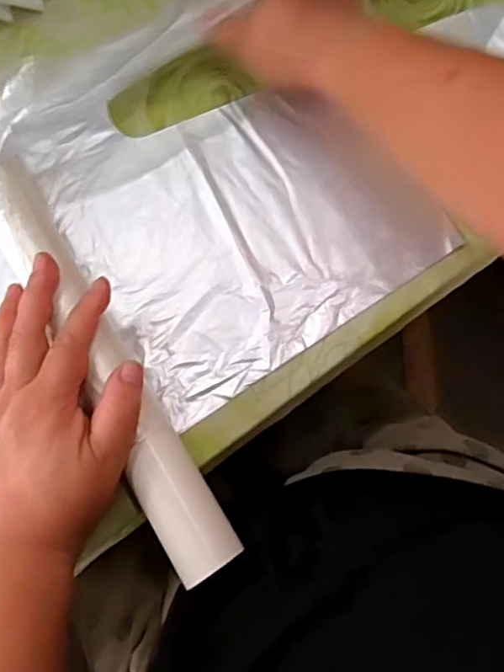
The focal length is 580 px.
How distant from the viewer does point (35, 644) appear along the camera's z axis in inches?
12.36

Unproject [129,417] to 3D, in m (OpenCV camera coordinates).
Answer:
(-0.072, 0.047, 0.343)

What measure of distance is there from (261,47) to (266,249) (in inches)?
5.64

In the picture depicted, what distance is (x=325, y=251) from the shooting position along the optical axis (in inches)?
16.53

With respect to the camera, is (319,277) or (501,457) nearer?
(319,277)

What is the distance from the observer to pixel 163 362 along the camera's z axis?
0.405 m

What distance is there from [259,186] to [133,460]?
21.6cm

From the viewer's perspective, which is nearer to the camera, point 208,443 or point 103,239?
point 208,443

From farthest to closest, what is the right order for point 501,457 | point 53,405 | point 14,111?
point 501,457 → point 14,111 → point 53,405

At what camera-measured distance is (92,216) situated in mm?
433

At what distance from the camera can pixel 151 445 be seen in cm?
35.9

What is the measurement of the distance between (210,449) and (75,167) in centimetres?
23.9

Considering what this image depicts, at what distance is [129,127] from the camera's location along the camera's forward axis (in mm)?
447

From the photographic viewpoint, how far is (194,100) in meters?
0.451

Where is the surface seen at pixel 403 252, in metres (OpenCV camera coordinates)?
(0.108, -0.060, 0.415)

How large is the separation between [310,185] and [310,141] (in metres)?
0.037

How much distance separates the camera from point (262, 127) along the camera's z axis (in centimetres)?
43.9

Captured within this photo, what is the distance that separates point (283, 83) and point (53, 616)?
0.363 metres

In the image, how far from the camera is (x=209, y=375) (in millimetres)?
400

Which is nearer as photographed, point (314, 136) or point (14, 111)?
point (14, 111)

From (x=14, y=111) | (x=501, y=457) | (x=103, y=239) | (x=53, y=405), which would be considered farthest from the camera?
(x=501, y=457)

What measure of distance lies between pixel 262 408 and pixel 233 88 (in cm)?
25.2

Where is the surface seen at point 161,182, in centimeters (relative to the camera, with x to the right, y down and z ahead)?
(-7.0, -11.8, 43.5)
